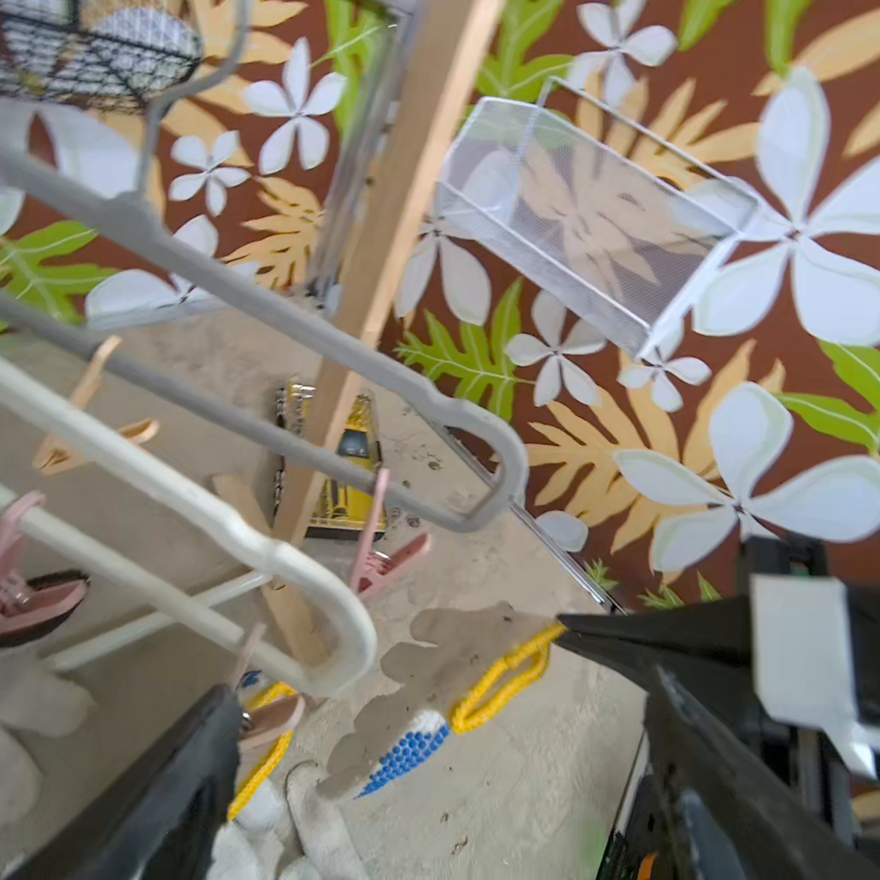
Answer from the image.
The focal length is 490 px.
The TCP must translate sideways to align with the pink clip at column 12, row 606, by 16.8 cm to the left.
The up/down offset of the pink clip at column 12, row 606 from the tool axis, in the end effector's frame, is 5.3 cm down.
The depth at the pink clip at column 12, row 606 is 18.9 cm.
